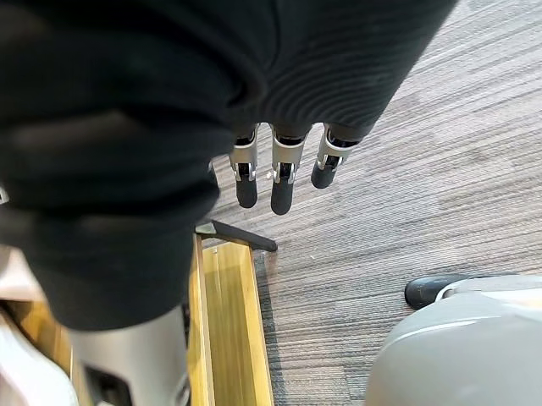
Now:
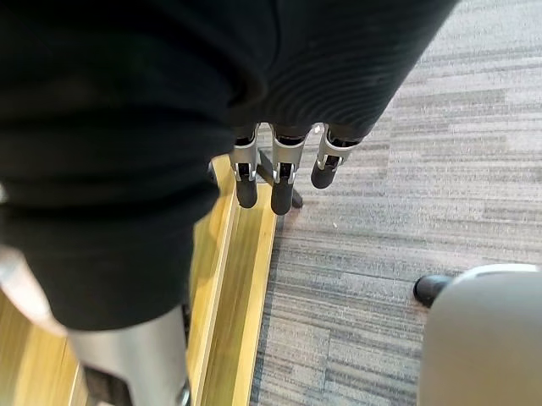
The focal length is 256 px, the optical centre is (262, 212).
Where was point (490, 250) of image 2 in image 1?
[459, 238]
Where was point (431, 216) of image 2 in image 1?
[394, 223]
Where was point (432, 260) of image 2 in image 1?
[411, 264]
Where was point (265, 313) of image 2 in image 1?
[275, 369]
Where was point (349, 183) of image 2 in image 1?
[311, 214]
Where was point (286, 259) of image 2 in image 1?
[279, 305]
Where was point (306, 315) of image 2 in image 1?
[315, 357]
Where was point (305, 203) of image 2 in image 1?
[279, 244]
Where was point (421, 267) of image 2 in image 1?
[403, 274]
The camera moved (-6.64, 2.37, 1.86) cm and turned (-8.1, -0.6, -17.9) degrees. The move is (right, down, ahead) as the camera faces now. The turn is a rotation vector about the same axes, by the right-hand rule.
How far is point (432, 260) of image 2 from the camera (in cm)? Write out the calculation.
Match in image 1: (411, 264)
Lens distortion: small
Without the rotation = (411, 264) rotated by (8.1, 0.6, 17.9) degrees = (393, 270)
Shift in x = 393 − 432 = -39 px
Pixels from centre = 393 − 262 = 131 px
Depth = (focal length × move right − pixels from centre × move ahead) ÷ shift = (256 × (-6.64) − 131 × 1.86) ÷ (-39) = (-1699.84 − 243.66) ÷ (-39) = -1943.5 ÷ (-39) = 49.8 cm
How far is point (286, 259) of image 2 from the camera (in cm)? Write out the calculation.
Match in image 1: (279, 305)
Lens distortion: small
Without the rotation = (279, 305) rotated by (8.1, 0.6, 17.9) degrees = (258, 267)
Shift in x = 258 − 286 = -28 px
Pixels from centre = 258 − 262 = -4 px
Depth = (focal length × move right − pixels from centre × move ahead) ÷ shift = (256 × (-6.64) − (-4) × 1.86) ÷ (-28) = (-1699.84 − (-7.44)) ÷ (-28) = -1692.4 ÷ (-28) = 60.4 cm
